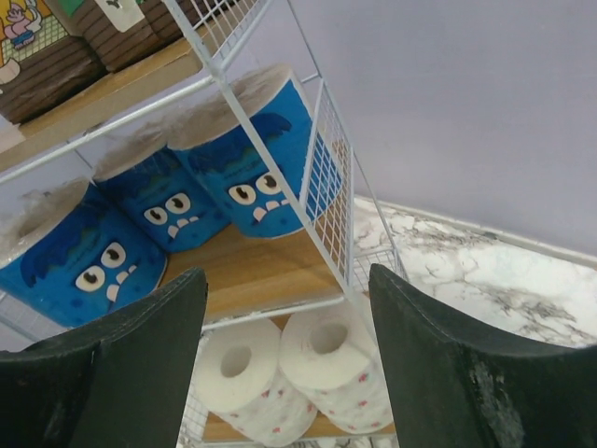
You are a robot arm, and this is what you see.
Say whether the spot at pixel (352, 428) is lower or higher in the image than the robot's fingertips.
lower
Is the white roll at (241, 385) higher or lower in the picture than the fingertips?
lower
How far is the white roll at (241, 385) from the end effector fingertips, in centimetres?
27.2 cm
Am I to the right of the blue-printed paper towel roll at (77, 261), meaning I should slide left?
yes
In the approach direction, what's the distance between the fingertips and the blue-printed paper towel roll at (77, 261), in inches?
3.2 in
